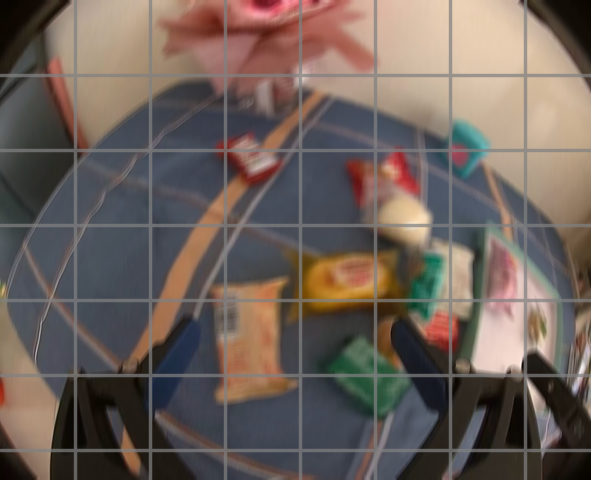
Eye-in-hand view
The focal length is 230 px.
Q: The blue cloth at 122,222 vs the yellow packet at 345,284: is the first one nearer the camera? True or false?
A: False
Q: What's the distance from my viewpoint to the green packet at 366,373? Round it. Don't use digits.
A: Sixteen centimetres
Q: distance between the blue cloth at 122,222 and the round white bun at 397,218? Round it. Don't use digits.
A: Thirty-two centimetres
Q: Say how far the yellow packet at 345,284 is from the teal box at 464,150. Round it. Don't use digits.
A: Thirty-six centimetres
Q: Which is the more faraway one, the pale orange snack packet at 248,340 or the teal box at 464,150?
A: The teal box
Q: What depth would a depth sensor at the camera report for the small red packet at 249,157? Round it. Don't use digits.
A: Twenty-five centimetres
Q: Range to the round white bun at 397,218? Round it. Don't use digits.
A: Twenty-one centimetres
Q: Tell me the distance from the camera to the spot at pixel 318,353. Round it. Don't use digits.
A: Nineteen centimetres
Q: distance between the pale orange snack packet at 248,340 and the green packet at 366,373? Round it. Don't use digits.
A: Ten centimetres
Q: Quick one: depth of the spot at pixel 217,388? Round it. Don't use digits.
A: Sixteen centimetres
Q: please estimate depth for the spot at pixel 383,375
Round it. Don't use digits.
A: Sixteen centimetres
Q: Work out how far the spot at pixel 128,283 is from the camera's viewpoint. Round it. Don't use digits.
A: Nineteen centimetres
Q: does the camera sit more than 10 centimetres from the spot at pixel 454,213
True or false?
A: True
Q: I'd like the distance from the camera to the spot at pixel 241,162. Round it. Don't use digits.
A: Twenty-five centimetres
